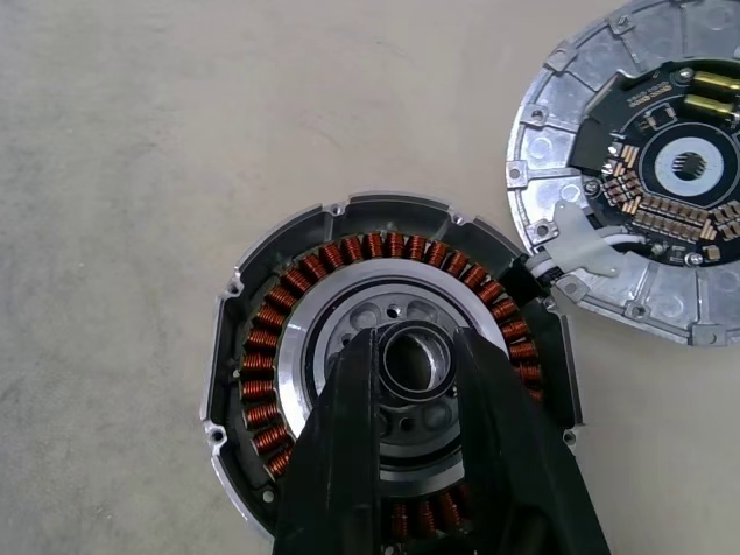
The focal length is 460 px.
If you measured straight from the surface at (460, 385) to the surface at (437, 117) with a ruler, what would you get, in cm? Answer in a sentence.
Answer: The distance from the surface at (460, 385) to the surface at (437, 117) is 11 cm.
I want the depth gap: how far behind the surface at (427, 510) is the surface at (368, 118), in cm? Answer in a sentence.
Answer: Subtracting the depth of the surface at (427, 510) from that of the surface at (368, 118) gives 6 cm.
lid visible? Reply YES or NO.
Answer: YES
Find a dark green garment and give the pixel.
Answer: I can't find the dark green garment in this picture.
